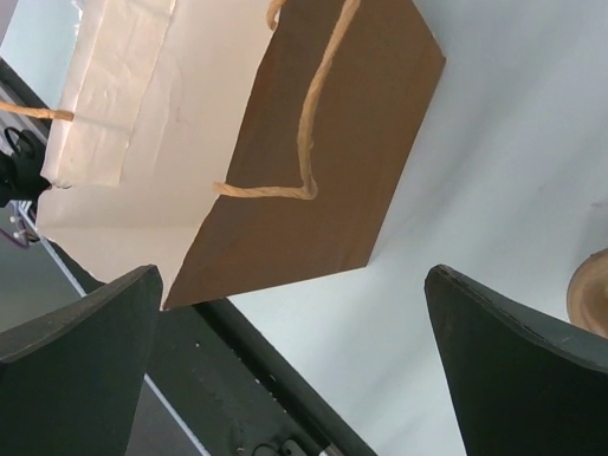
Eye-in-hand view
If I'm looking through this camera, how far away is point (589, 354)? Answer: About 78 mm from the camera.
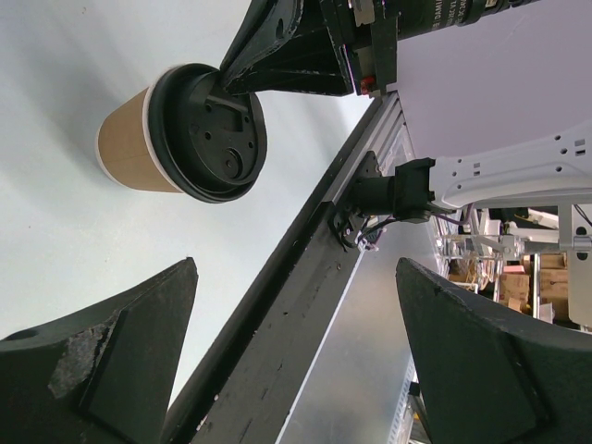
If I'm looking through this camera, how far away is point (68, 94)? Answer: About 256 mm from the camera.
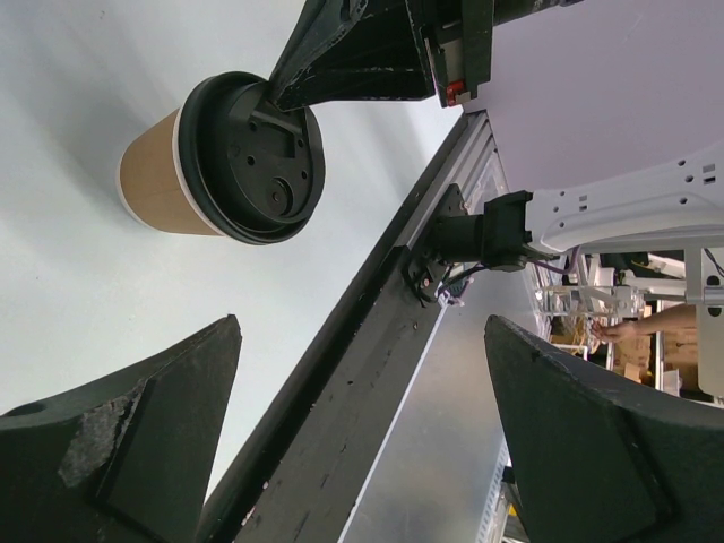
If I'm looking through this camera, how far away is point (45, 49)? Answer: About 242 mm from the camera.
